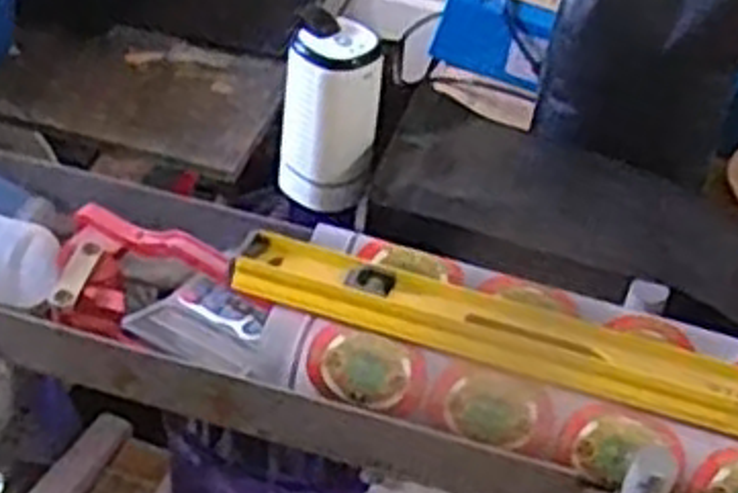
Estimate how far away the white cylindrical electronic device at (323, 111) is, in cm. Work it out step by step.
Opposite edges: (339, 15), (322, 215)
Physical span ≈ 14.4 cm
Span in the image = √((339 − 322)² + (215 − 15)²) = 201 px
Focal length ≈ 1150 px
Depth = focal length × physical span ÷ span in the image = 1150 × 14.4 ÷ 201 = 82.4 cm
